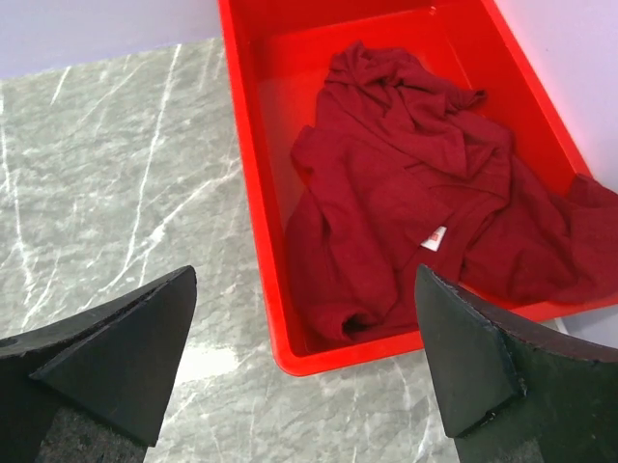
Question: I'd like to know which is nearer the camera: pixel 554,426 or the dark red t-shirt @ 386,184.
Answer: pixel 554,426

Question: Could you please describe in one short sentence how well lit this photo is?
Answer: The scene is brightly and fairly evenly lit, with a small glare on the marbled surface.

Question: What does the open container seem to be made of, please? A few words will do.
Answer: Smooth, glossy plastic, it seems

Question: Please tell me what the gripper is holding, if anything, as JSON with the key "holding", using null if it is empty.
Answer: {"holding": null}

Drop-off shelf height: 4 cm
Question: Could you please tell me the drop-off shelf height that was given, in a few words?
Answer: 4 cm

Question: From the camera, how far is pixel 275,252? (Unit: centimeters) Number only.
Answer: 32.5

Question: Pixel 162,62 is how far from the camera? (Unit: centimeters) Number only.
Answer: 49.5

Question: At what distance from the camera does pixel 516,100 appear? (Unit: centimeters) Number only.
Answer: 38.1

